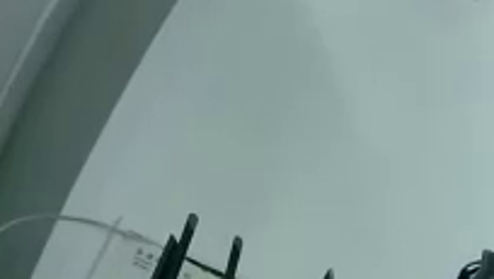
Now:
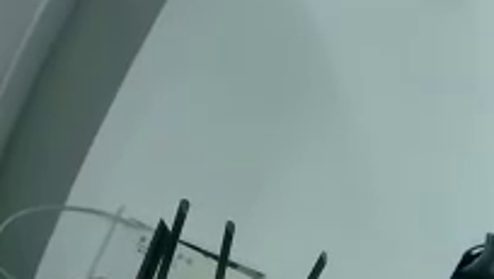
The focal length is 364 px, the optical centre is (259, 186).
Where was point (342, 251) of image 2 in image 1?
[347, 266]
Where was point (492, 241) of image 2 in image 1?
[489, 257]
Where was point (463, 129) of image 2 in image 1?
[463, 146]
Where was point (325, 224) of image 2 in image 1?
[326, 237]
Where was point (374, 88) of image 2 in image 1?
[376, 103]
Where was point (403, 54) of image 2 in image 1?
[406, 70]
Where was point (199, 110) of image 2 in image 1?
[202, 121]
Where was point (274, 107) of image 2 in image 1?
[277, 120]
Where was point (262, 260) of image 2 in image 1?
[260, 275]
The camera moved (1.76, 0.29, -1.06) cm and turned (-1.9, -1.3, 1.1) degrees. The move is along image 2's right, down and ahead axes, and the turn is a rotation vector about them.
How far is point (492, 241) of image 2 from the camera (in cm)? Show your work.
Same point in image 1: (489, 257)
Lens distortion: too large to triangulate
Depth ~ 107.6 cm
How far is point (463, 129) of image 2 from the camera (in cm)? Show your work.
Same point in image 1: (463, 146)
Lens distortion: too large to triangulate
Depth ~ 80.2 cm
